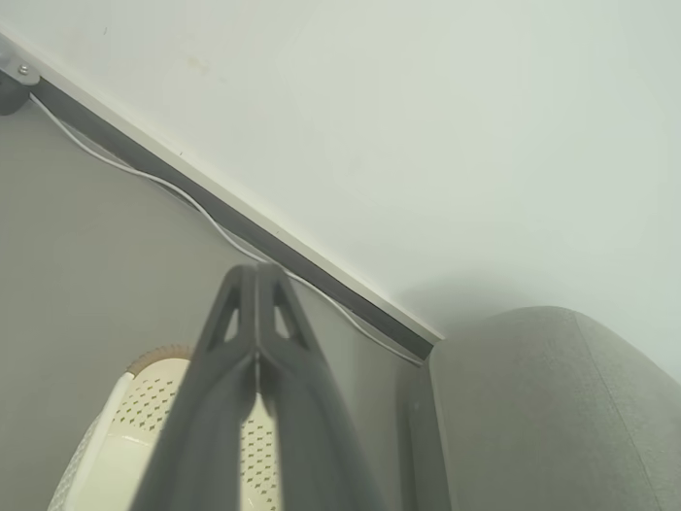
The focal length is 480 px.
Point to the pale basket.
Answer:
[97, 456]

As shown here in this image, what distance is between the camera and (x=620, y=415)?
60.1cm

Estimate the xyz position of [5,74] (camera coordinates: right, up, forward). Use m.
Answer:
(-0.475, 0.261, 0.600)

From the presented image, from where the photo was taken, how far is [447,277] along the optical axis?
91.3 cm

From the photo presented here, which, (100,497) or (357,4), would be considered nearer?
(100,497)

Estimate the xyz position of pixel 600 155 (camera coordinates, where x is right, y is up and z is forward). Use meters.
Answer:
(0.372, 0.144, 0.733)

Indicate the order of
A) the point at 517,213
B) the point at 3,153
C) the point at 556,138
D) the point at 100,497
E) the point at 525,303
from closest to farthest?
the point at 100,497, the point at 3,153, the point at 556,138, the point at 517,213, the point at 525,303

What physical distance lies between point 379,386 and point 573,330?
1.123ft

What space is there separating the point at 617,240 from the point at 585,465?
409mm

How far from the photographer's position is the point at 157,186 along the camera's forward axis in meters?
0.777

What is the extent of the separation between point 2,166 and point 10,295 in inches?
8.01

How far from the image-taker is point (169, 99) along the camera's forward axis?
0.691 meters

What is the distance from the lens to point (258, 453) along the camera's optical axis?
1.752ft

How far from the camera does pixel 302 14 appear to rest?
608 millimetres

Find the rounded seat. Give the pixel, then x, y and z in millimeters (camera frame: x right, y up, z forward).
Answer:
(545,434), at (246, -217, 617)

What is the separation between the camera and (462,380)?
761 mm

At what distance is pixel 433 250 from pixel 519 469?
1.230 ft

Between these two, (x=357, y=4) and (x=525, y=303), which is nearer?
(x=357, y=4)

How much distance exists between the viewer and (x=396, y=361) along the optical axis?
98.8 cm
